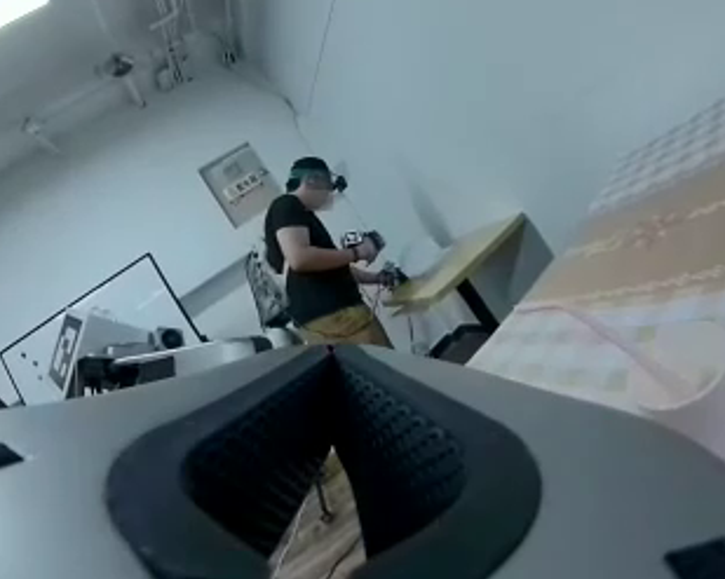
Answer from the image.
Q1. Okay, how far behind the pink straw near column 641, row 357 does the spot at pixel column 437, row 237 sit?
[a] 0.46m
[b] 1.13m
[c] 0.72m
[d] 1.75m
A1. d

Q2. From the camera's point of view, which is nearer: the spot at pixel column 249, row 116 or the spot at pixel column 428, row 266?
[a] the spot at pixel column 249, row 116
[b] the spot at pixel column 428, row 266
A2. b

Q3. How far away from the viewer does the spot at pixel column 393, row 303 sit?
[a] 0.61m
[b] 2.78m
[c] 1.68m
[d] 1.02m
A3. c

